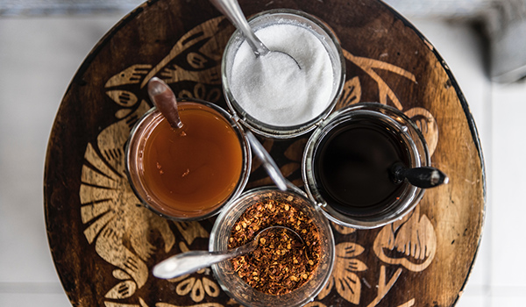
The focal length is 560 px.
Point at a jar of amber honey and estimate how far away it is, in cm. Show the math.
Position in the image: (188, 160)
Edge pixels: (128, 176), (248, 145)
Span in pixels = sqrt((248 - 128)^2 + (176 - 145)^2) = 124 px
Physical span ≈ 8.1 cm
Distance from the camera = focal length * physical span / span in pixels = 560 * 8.1 / 124 = 36.6 cm
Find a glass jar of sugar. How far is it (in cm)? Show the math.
Position in the image: (283, 75)
Edge pixels: (252, 130), (316, 17)
Span in pixels = sqrt((316 - 252)^2 + (130 - 17)^2) = 130 px
Physical span ≈ 8.3 cm
Distance from the camera = focal length * physical span / span in pixels = 560 * 8.3 / 130 = 35.8 cm
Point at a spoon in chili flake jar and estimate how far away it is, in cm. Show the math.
Position in the image: (206, 258)
Edge pixels: (152, 272), (295, 232)
Span in pixels = sqrt((295 - 152)^2 + (272 - 232)^2) = 148 px
Physical span ≈ 8.3 cm
Distance from the camera = focal length * physical span / span in pixels = 560 * 8.3 / 148 = 31.4 cm
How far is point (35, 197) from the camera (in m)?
0.503
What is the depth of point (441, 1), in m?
0.488
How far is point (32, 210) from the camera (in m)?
0.504
